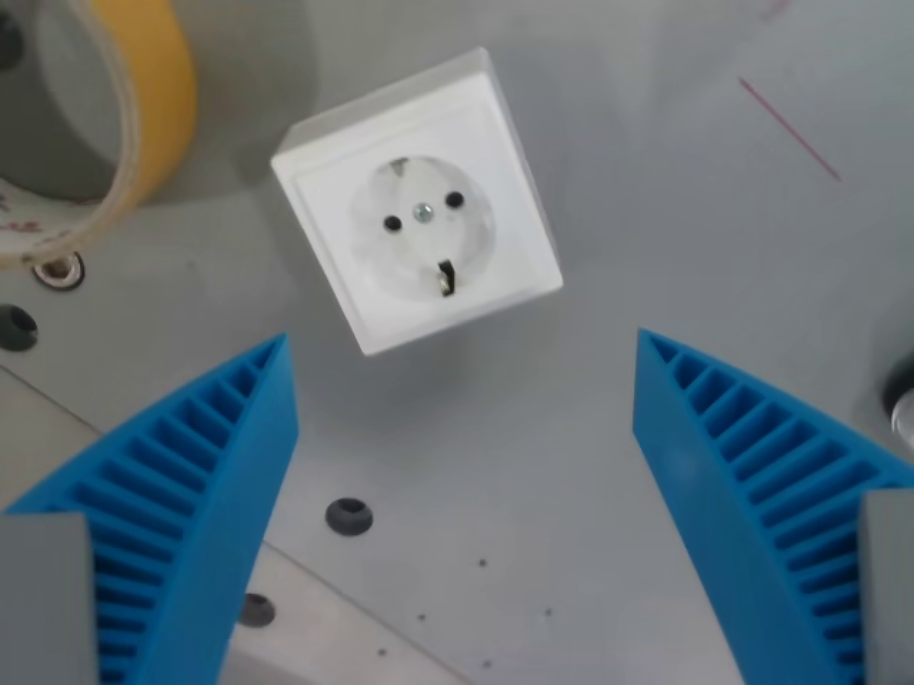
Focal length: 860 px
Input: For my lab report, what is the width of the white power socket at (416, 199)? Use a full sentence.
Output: For the white power socket at (416, 199), the width is 6.1 cm.
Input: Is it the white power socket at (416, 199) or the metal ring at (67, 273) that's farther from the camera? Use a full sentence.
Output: Of the white power socket at (416, 199) and the metal ring at (67, 273), the camera is farther from the metal ring.
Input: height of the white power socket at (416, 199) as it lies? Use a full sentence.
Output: The white power socket at (416, 199) rises 5.0 cm from the tabletop.
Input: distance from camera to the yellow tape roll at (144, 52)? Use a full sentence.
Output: The distance between the lens and the yellow tape roll at (144, 52) is 22.6 cm.
